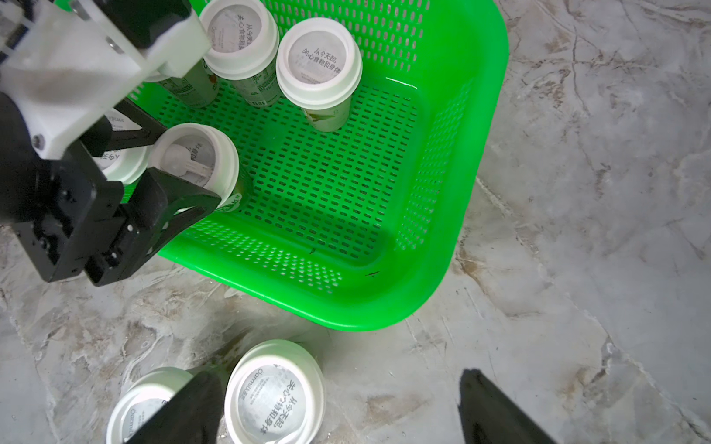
### In terms of distance from the camera, does the surface at (514, 13) exceed the surface at (547, 348)?
yes

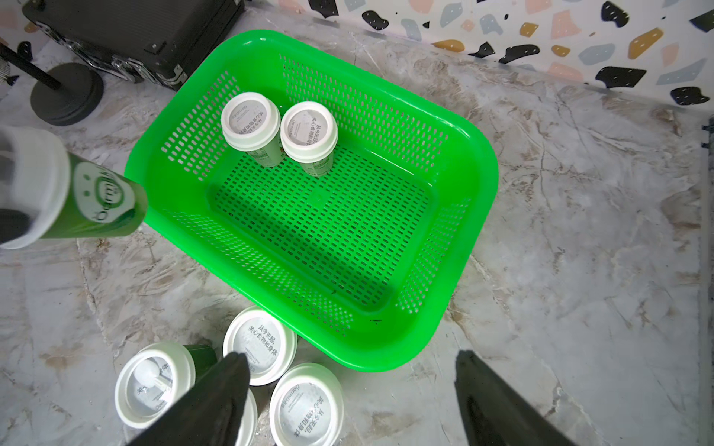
### In terms of distance from the camera, does the surface at (192, 275) exceed the surface at (69, 48)?
no

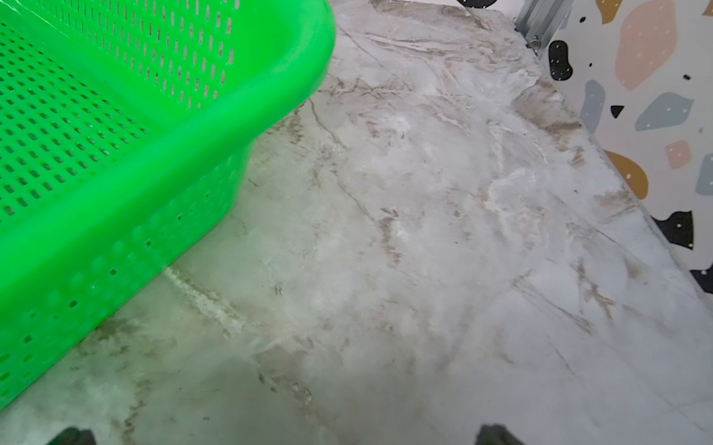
### In terms of distance from the camera, does the surface at (554, 273) exceed the surface at (318, 417)?
yes

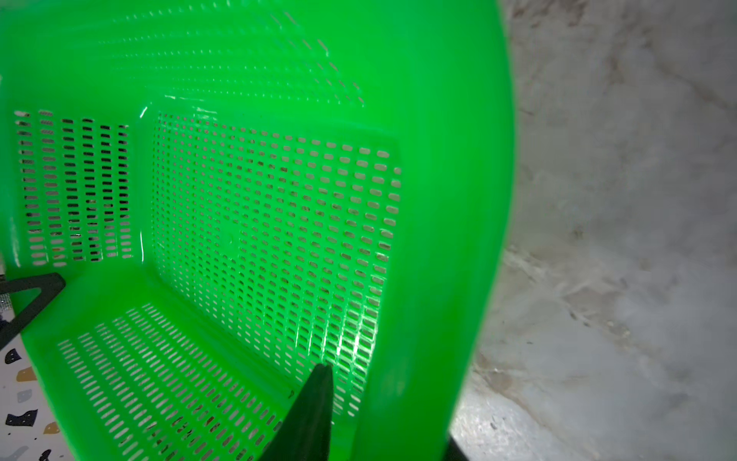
### In terms of distance from the camera, does the surface at (604, 345) exceed the surface at (134, 110)?
no

